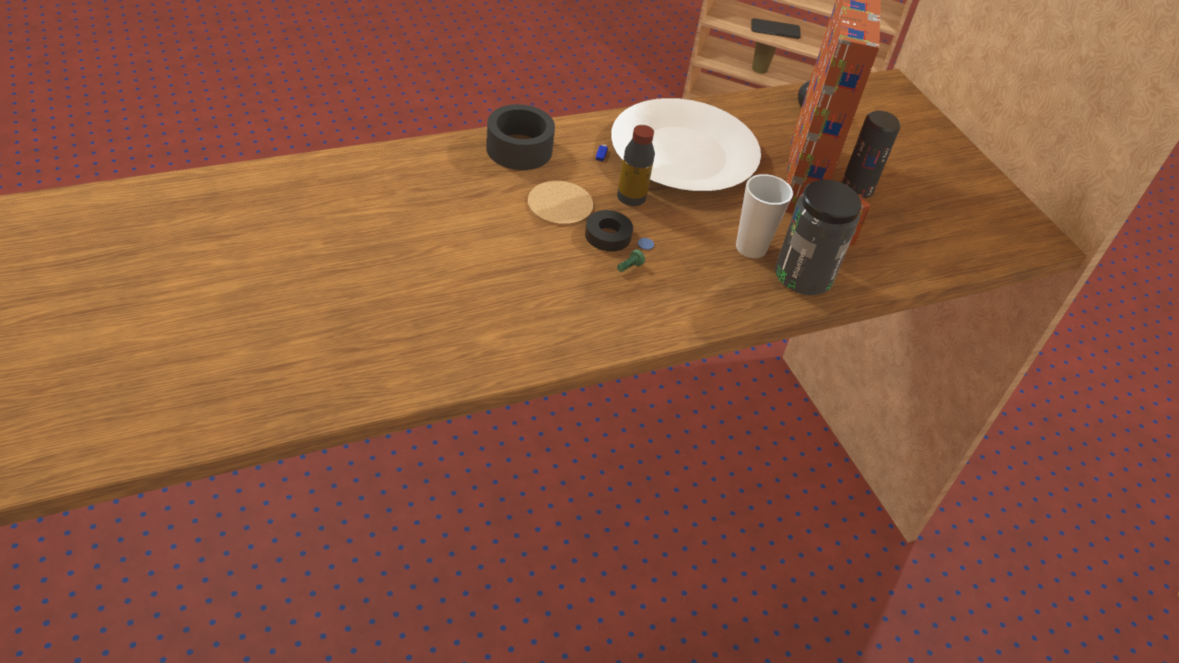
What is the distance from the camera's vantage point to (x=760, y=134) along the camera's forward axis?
1687 mm

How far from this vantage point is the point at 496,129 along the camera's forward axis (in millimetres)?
1533

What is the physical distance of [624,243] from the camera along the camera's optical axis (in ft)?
4.752

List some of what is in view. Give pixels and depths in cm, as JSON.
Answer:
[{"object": "bolt", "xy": [632, 261], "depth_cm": 141.7}, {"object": "box", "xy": [834, 93], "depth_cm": 139.7}]

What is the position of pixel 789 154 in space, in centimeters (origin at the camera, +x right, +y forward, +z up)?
(32.6, 165.6, 28.8)

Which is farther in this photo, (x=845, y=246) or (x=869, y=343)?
(x=869, y=343)

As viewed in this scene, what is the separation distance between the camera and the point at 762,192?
144.9 centimetres

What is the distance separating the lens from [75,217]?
1.370 m

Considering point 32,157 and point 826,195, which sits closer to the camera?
point 826,195

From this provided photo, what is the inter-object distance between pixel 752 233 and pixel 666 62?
2039 mm

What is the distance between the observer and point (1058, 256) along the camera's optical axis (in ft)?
5.115

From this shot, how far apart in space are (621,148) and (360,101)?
1.633 m

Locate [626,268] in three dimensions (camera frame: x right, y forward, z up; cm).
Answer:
(5.2, 141.2, 8.8)

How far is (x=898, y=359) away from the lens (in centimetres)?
206.0

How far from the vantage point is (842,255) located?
54.64 inches

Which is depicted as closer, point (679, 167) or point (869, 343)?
point (679, 167)

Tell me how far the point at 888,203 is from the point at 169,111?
2.114 meters

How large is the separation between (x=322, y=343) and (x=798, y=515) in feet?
4.103
